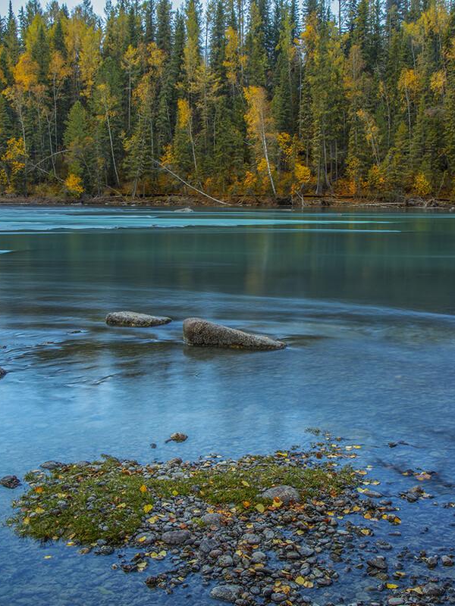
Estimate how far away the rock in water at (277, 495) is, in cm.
596.9
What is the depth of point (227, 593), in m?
4.562
